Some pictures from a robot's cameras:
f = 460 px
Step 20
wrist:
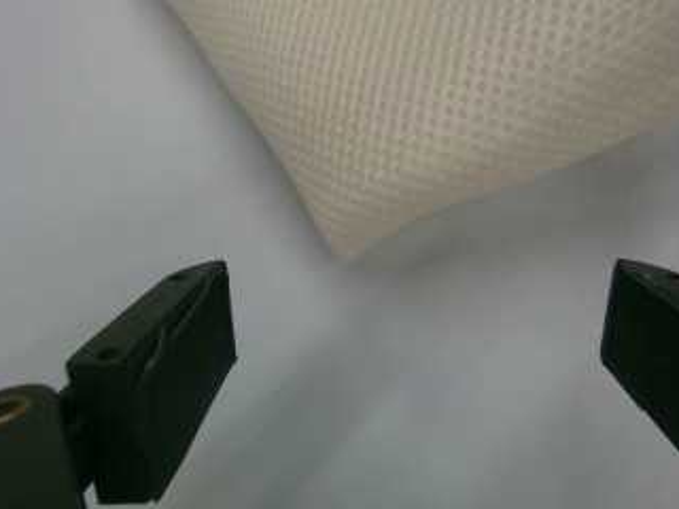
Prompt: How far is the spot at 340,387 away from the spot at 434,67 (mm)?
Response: 105 millimeters

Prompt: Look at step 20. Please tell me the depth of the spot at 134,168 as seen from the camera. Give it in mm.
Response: 188 millimeters

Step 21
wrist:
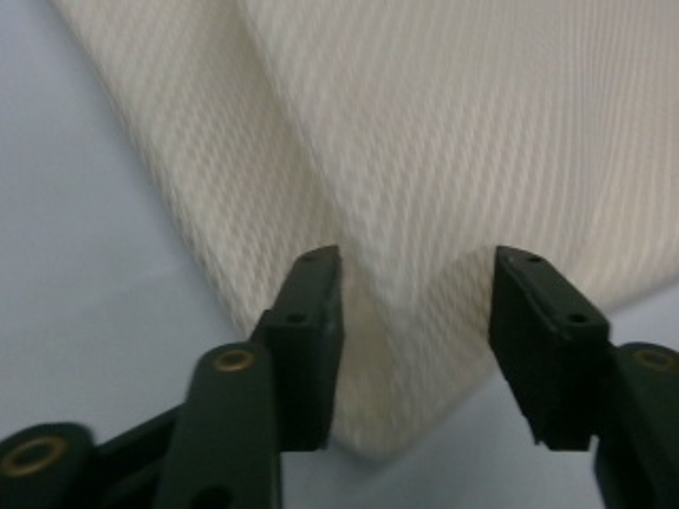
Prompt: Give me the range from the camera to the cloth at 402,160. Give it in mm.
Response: 127 millimeters

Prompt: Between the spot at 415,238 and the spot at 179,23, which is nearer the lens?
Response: the spot at 415,238

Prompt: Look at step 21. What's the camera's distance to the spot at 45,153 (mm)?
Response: 142 millimeters

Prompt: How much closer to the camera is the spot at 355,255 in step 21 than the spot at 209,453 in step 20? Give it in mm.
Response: 29 millimeters

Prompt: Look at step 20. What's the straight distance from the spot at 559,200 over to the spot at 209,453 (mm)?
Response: 172 millimeters

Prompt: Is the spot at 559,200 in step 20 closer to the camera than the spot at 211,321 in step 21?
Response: no

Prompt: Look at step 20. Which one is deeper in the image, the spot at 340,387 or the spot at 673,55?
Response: the spot at 340,387

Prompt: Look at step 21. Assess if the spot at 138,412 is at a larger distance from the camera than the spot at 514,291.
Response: yes

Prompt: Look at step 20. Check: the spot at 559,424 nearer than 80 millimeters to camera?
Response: no

